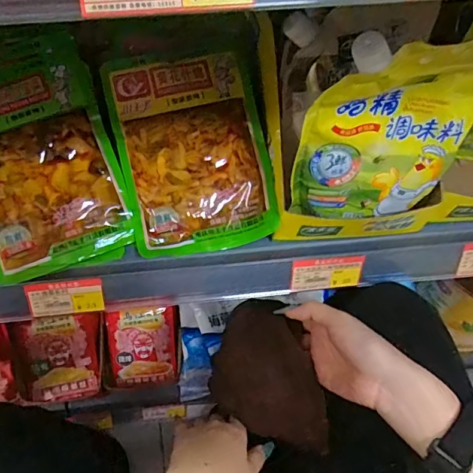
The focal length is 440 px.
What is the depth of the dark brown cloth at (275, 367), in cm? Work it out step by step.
Edges: (249, 299), (298, 448)
Physical size: about 15.9 cm
Size in the image = sqrt((298 - 249)^2 + (448 - 299)^2) = 157 px
Depth = focal length * physical size / size in the image = 440 * 15.9 / 157 = 44.6 cm
